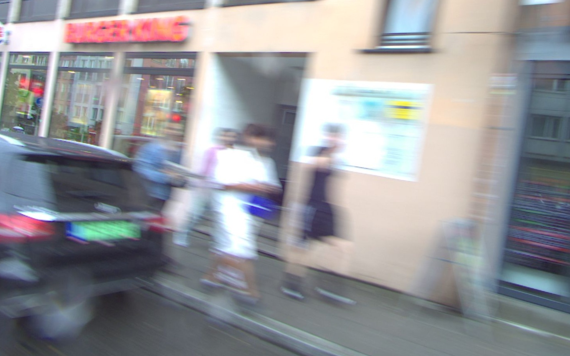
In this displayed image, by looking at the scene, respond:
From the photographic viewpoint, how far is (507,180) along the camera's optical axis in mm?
4382

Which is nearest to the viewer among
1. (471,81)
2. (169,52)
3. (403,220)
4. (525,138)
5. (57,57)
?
(525,138)

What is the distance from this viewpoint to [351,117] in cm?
546

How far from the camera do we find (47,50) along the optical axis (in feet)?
33.1

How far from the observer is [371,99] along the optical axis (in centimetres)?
530

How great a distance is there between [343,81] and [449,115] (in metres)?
1.53

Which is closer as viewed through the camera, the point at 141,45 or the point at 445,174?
the point at 445,174

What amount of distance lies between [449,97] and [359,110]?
1144 millimetres

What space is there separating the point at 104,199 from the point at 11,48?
10.1m

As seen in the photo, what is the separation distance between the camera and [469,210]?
4.57m

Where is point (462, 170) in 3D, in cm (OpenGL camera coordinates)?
(206, 8, -464)

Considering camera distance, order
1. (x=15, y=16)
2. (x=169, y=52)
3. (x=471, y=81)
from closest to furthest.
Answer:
1. (x=471, y=81)
2. (x=169, y=52)
3. (x=15, y=16)

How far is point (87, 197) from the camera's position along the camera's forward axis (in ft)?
10.8

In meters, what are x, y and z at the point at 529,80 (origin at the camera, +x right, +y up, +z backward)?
(2.67, 1.02, -4.33)

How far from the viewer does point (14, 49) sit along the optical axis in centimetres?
1102

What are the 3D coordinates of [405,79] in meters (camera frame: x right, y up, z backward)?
(1.50, 1.18, -5.02)

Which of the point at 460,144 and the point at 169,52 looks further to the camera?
the point at 169,52

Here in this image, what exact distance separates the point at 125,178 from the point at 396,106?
10.8 feet

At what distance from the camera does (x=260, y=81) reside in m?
8.09

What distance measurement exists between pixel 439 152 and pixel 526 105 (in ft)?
3.37

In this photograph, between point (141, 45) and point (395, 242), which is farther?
point (141, 45)

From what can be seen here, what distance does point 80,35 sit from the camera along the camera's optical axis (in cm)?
905

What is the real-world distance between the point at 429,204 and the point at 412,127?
0.93 meters
